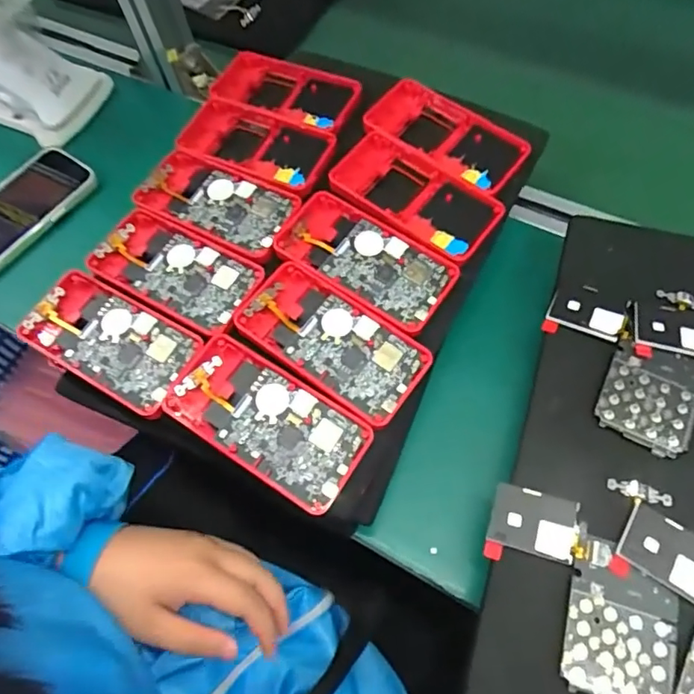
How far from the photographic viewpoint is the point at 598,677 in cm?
27.6

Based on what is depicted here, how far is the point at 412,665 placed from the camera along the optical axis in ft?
1.53

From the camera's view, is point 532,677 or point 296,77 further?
point 296,77

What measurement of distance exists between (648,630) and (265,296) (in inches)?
11.36

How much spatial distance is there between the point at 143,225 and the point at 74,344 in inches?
4.08

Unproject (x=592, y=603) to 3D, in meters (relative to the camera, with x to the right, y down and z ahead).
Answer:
(0.132, 0.138, 0.291)

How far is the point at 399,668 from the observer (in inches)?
18.49

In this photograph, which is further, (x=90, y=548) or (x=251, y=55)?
(x=251, y=55)

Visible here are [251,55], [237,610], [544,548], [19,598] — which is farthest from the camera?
[251,55]

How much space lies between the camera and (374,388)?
33.8cm

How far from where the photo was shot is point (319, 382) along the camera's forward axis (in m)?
0.34

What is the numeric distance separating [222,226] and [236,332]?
92 millimetres

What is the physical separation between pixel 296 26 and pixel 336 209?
1.255 ft

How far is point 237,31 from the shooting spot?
589mm

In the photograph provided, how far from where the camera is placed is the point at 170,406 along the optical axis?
32.9cm

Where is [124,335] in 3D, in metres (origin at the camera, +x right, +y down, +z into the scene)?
(-0.149, -0.008, 0.360)

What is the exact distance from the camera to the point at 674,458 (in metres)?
0.33

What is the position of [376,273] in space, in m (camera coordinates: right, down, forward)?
(0.020, -0.051, 0.369)

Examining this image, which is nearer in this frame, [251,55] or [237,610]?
[237,610]

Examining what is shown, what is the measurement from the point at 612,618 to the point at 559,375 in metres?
0.14

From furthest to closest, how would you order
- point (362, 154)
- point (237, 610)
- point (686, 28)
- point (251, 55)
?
1. point (686, 28)
2. point (251, 55)
3. point (362, 154)
4. point (237, 610)

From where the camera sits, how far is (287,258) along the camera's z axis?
0.37m

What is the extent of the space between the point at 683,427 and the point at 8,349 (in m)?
1.12
